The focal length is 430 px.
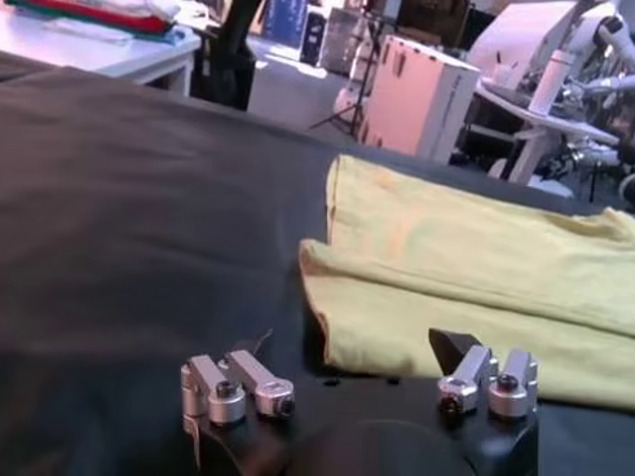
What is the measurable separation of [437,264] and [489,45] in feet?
8.967

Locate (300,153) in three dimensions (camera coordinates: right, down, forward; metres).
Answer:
(-0.019, -0.101, 0.509)

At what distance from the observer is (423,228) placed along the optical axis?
1.345 ft

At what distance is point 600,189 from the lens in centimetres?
368.7

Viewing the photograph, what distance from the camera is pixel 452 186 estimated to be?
0.536 m

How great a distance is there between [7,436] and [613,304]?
0.432m

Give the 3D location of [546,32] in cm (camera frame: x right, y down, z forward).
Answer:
(116.2, -103.7, 208.5)

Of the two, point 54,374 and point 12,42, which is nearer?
point 54,374

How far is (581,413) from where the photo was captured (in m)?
0.247

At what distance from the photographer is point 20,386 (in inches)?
7.29

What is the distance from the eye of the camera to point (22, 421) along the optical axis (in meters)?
0.173

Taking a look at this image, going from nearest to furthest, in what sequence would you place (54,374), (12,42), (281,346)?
(54,374)
(281,346)
(12,42)

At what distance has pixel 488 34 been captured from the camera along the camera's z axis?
108.26 inches

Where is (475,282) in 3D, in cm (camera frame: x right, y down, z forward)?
(13.0, 3.7, 34.2)

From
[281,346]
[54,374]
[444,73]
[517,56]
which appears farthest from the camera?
[517,56]

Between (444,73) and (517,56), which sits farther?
(517,56)

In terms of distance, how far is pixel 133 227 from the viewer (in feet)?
1.001

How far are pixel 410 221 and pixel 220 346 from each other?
246mm

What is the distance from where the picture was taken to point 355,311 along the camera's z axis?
27.3 centimetres

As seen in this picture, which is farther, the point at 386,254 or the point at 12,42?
the point at 12,42

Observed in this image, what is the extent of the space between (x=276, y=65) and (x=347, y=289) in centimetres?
558.5

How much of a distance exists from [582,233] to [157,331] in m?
0.495
